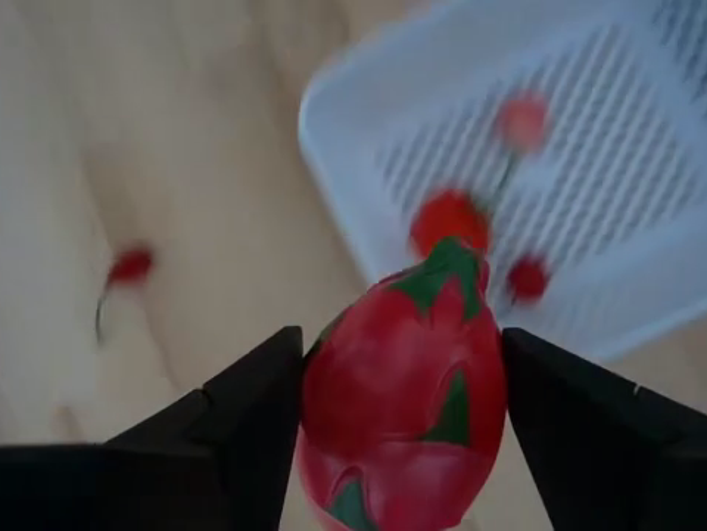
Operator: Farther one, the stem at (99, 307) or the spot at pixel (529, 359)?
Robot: the stem at (99, 307)
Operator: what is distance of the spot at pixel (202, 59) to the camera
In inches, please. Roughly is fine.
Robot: I'd estimate 11 in.
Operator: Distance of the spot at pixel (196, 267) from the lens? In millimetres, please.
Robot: About 292 mm.
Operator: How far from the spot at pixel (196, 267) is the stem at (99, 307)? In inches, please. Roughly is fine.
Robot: Approximately 3 in.
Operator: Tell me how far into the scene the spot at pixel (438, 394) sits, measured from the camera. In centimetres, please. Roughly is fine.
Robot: 9 cm or so.
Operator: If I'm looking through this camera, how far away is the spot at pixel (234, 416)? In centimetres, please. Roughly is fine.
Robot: Its depth is about 7 cm.
